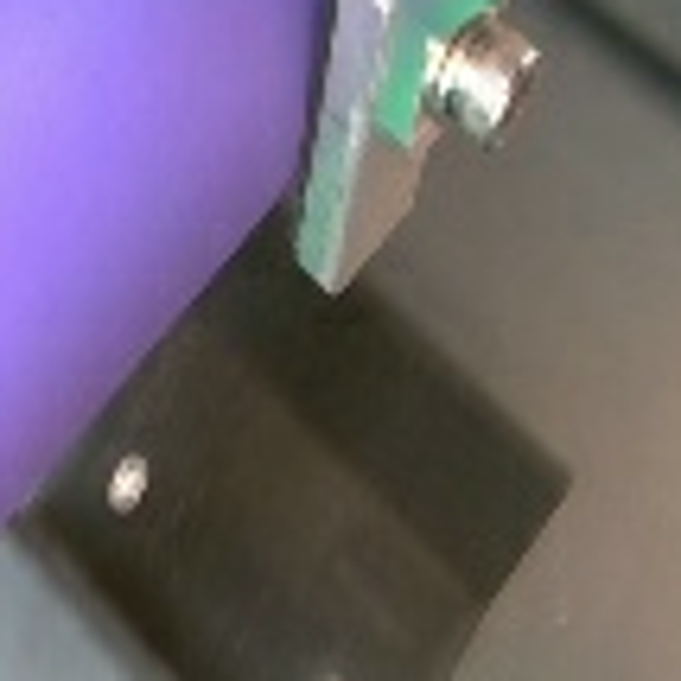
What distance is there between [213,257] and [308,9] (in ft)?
0.09

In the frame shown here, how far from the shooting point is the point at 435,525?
302 millimetres

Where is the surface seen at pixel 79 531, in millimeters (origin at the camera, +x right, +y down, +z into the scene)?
(-78, 43, 294)

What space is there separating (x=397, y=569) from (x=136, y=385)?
8.8 centimetres

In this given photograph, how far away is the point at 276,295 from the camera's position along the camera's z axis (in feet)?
1.03

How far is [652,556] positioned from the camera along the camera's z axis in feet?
1.05

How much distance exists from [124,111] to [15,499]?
3.9cm

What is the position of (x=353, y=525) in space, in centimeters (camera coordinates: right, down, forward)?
(0.3, 4.1, 30.4)

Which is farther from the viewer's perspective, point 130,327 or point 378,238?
point 378,238

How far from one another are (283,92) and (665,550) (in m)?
0.23

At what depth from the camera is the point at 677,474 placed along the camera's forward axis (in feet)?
1.07

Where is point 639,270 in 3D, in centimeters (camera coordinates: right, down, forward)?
(9.3, -1.7, 34.1)

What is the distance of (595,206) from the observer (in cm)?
34.4

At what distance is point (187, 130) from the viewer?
0.12 m

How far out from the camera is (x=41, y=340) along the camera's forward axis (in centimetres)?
11.2

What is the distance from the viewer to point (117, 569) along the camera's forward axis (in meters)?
0.29

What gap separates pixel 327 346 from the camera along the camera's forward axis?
1.028 feet

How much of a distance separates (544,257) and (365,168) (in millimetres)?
215

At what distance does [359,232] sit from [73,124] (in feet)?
0.14
